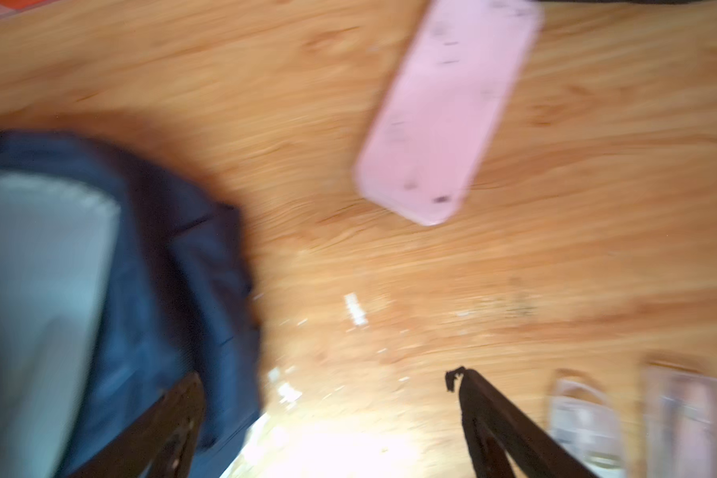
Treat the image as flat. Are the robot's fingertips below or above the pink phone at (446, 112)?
In the image, the robot's fingertips are below the pink phone at (446, 112).
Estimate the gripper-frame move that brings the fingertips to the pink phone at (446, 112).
In the end effector's own frame, reaching the pink phone at (446, 112) takes a move of 10.4 centimetres right, 6.9 centimetres up and 18.9 centimetres forward.
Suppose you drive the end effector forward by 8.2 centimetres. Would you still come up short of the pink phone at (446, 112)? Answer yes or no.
yes
